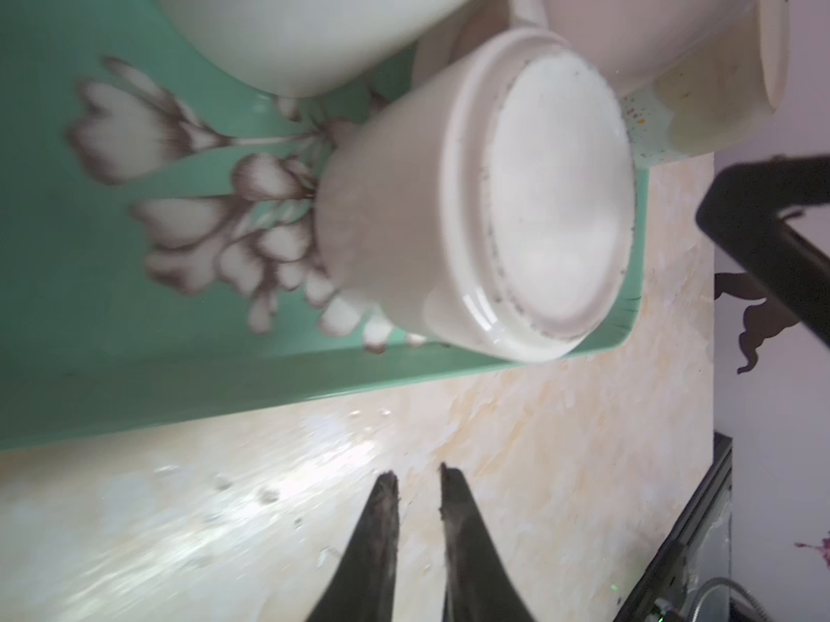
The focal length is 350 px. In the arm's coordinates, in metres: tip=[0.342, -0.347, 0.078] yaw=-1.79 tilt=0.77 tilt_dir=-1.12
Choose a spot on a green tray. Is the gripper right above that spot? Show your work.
Green tray: pixel (59, 346)
Where the gripper would land: (324, 425)
Error right in the picture ≈ -0.078 m
Error up in the picture ≈ 0.038 m
Picture right, in the arm's axes = (cos(yaw), sin(yaw)) = (cos(-1.79), sin(-1.79)) = (-0.217, -0.976)
Picture up, in the arm's axes = (-sin(yaw), cos(yaw)) = (0.976, -0.217)
Move = error right × picture right + error up × picture up = -0.078 × (-0.217, -0.976) + 0.038 × (0.976, -0.217) = (0.054, 0.068) m
New position = tip + move = (0.342, -0.347) + (0.054, 0.068) = (0.396, -0.279) m
Length of the move = √(0.054² + 0.068²) = 0.087 m
Lined up (within 0.02 m)? 0.087 ≥ 0.02, so no
